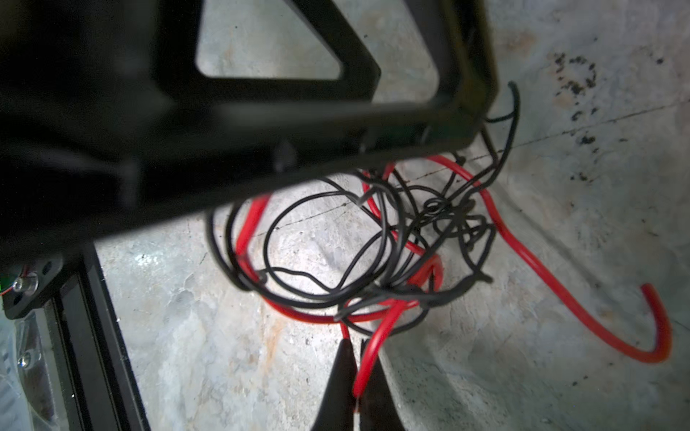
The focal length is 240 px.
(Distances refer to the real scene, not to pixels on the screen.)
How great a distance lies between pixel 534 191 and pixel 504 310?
0.05m

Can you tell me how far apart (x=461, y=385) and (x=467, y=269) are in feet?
0.15

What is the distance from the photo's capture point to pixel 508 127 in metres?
0.11

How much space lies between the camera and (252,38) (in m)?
0.17

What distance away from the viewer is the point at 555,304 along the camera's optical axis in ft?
0.31

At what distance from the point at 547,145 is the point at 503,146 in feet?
0.06

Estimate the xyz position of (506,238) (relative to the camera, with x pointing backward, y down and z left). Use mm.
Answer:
(-103, 9, -70)

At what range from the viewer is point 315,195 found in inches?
5.35

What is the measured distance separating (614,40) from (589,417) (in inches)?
5.72

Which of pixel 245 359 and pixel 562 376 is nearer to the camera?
pixel 562 376

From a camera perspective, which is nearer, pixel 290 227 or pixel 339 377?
pixel 339 377

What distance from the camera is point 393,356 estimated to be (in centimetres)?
11.2

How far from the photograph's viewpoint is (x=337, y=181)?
0.13 meters

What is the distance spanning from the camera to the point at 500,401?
0.318 ft

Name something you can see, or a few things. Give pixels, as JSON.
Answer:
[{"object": "red cable", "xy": [377, 337]}]

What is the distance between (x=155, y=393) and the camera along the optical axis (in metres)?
0.15

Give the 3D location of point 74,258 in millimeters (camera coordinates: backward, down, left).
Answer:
(-187, 29, 195)

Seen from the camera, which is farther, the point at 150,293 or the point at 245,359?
the point at 150,293
